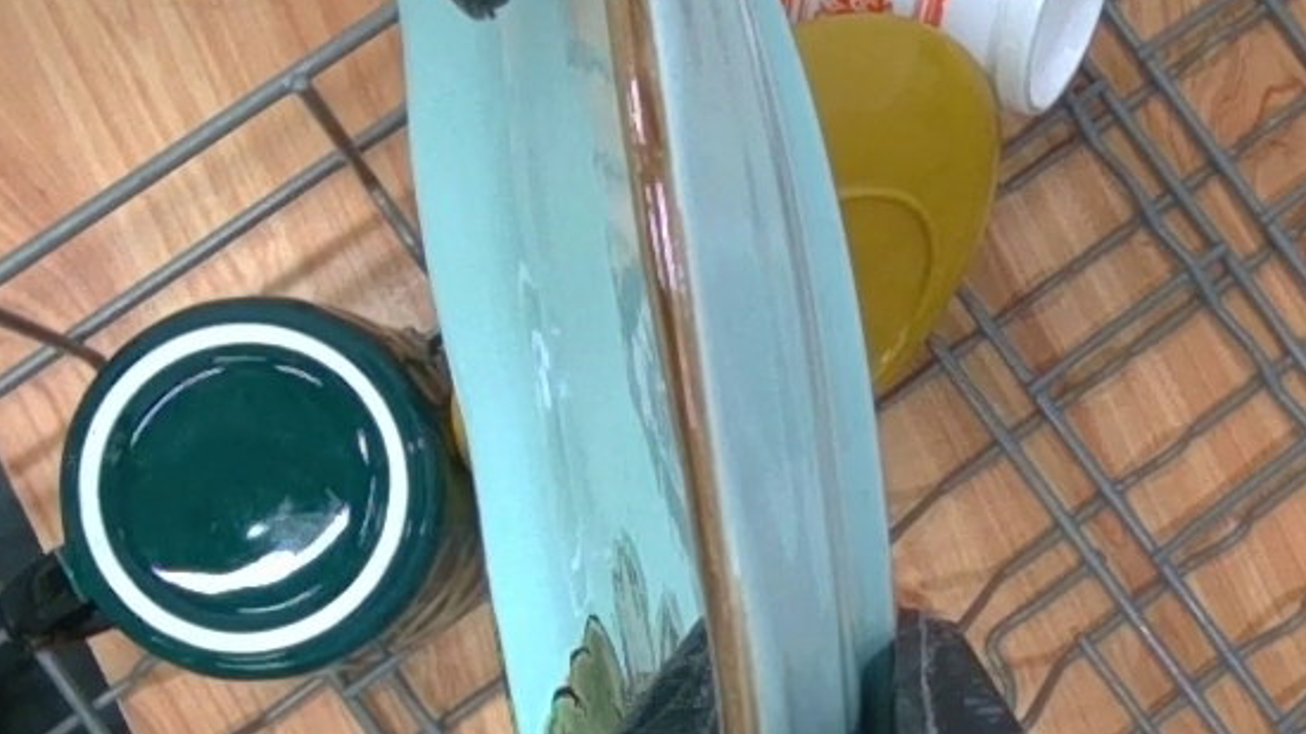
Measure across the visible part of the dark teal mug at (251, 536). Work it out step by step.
Actual size ~ 8.0 cm
Opposite edges: (227, 675), (293, 301)
Size in the image = sqrt((293 - 227)**2 + (675 - 301)**2) = 380 px
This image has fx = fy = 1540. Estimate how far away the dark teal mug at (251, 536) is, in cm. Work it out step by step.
Distance from the camera = focal length * actual size / size in the image = 1540 * 8.0 / 380 = 32.4 cm
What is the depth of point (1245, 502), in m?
0.441
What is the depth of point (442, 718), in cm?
41.4
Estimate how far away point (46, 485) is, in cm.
41.1
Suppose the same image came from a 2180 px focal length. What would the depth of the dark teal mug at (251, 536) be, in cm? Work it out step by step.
Distance from the camera = focal length * actual size / size in the image = 2180 * 8.0 / 380 = 45.9 cm
